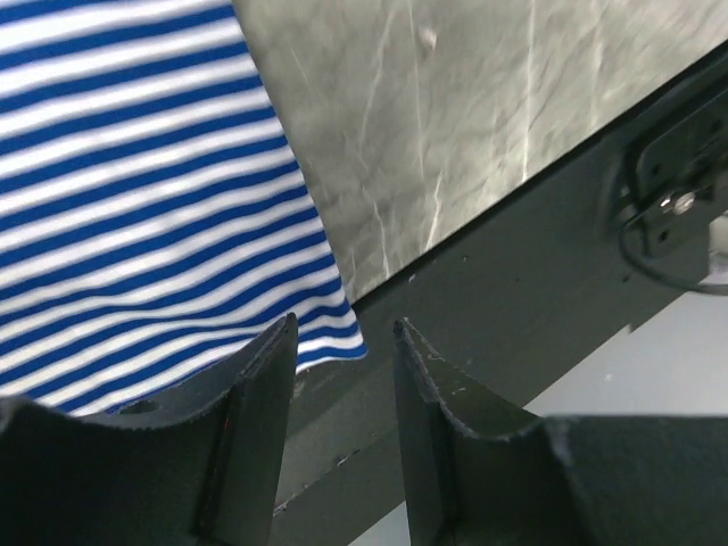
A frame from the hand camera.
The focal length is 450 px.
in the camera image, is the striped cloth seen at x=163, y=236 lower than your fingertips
No.

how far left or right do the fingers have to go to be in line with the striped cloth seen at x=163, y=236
The sideways correction needed to align the end effector with the striped cloth seen at x=163, y=236 is 6.1 centimeters to the left.

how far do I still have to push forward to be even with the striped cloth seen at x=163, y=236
The along-axis distance from the fingertips to the striped cloth seen at x=163, y=236 works out to 2.3 centimeters.

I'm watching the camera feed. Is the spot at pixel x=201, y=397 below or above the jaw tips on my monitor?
In the picture, the spot at pixel x=201, y=397 is below the jaw tips.

